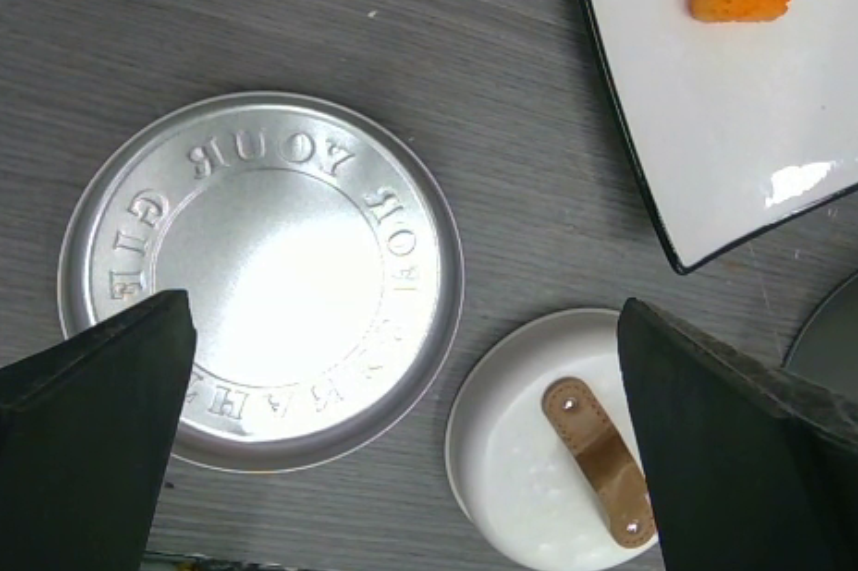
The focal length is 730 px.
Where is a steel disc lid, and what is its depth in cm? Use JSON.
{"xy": [306, 231], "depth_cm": 26.1}
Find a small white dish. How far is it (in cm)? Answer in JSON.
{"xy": [518, 483], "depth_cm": 27.3}
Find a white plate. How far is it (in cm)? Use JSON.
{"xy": [753, 121], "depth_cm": 27.3}
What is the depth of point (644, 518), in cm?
28.6
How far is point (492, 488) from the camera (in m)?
0.272
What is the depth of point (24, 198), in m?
0.240
